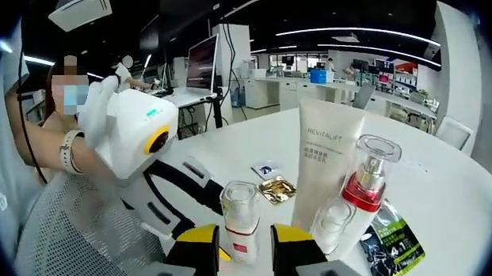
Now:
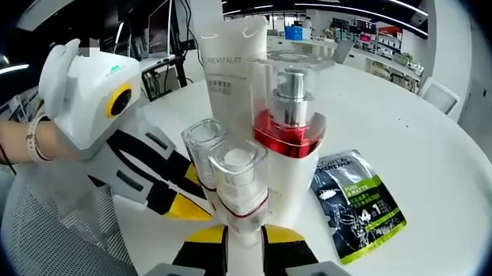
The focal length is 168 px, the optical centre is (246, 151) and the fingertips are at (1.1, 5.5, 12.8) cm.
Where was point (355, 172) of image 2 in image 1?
[385, 217]
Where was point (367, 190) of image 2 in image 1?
[395, 231]
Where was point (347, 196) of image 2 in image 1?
[380, 237]
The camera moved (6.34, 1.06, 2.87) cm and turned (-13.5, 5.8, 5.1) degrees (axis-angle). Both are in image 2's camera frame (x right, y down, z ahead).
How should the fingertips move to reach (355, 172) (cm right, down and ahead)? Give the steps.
In image 1: (385, 217)
Lens distortion: too large to triangulate
Depth by eye ≈ 20.8 cm
Right of the camera ≈ 16.1 cm
Down from the camera ≈ 3.0 cm
From the fingertips = (right, down, depth) - fingertips = (16.1, 3.0, 20.8) - (1.1, 5.5, 12.8) = (15.0, -2.5, 8.0) cm
Between the fingers? no
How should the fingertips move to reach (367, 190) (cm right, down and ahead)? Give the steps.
In image 1: (395, 231)
Lens distortion: too large to triangulate
Depth by eye ≈ 18.1 cm
Right of the camera ≈ 16.6 cm
Down from the camera ≈ 5.3 cm
From the fingertips = (right, down, depth) - fingertips = (16.6, 5.3, 18.1) - (1.1, 5.5, 12.8) = (15.5, -0.2, 5.3) cm
Between the fingers? no
